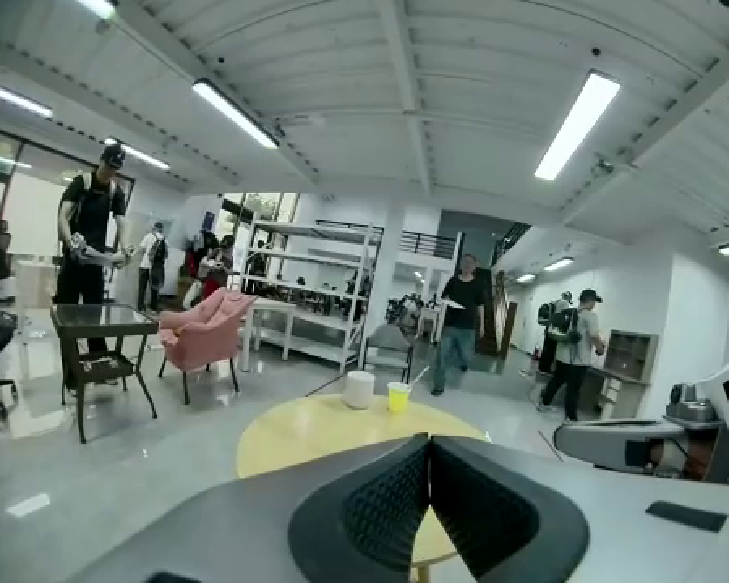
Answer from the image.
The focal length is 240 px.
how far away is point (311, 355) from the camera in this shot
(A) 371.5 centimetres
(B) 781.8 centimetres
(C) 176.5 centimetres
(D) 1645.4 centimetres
A
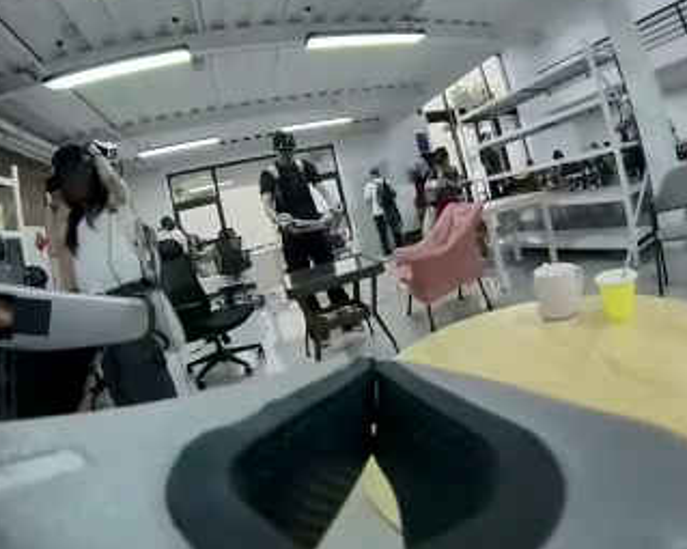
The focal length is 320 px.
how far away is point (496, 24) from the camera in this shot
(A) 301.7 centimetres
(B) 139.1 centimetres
A
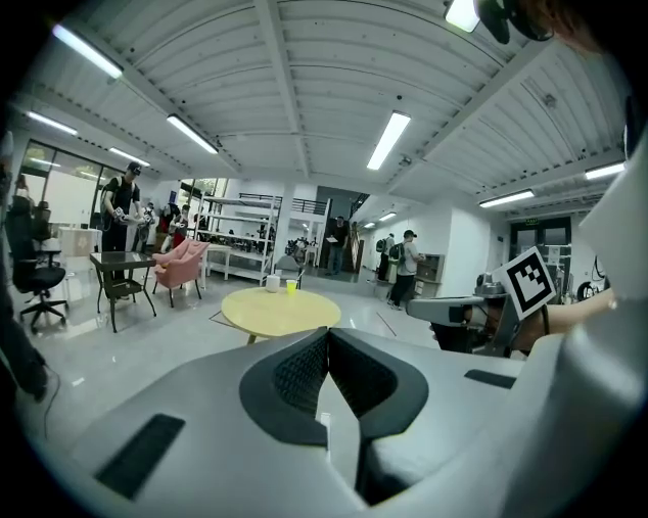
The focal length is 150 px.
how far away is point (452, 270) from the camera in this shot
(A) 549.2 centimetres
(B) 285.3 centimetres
B
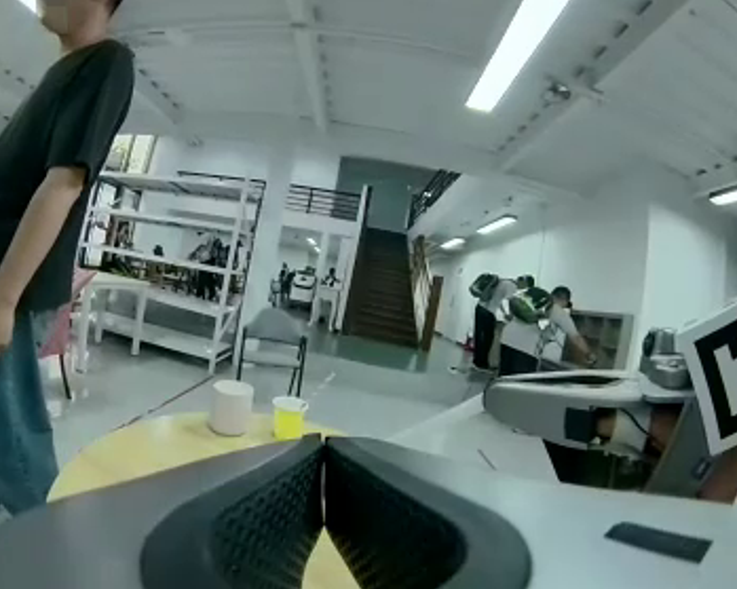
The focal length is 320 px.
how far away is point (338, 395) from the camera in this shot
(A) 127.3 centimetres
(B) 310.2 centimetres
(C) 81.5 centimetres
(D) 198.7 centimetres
B
